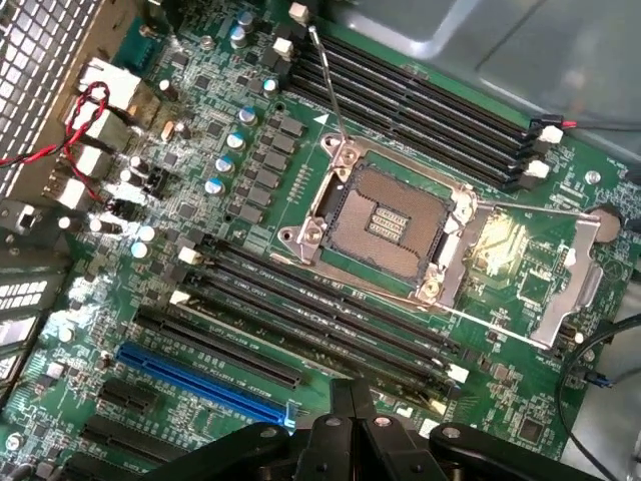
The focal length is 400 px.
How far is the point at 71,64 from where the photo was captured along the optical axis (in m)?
0.172

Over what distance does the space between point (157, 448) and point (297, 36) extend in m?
0.223

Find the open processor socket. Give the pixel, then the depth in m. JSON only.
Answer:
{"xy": [386, 215], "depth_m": 0.217}

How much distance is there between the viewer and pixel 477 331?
21.9 cm

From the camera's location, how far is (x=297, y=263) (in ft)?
0.698

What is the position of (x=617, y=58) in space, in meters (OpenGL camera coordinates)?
(0.126, 0.079, -0.165)

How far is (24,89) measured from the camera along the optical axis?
0.156m

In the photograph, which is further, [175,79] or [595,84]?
[175,79]

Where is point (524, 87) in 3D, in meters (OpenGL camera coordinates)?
(0.108, 0.083, -0.207)

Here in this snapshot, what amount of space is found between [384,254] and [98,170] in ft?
0.504

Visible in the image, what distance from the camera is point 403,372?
0.211m

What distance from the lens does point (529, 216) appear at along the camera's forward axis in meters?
0.224

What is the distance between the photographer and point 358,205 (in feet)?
0.704

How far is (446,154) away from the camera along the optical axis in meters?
0.218

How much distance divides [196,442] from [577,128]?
0.884 ft

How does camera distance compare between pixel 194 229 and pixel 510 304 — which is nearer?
pixel 194 229
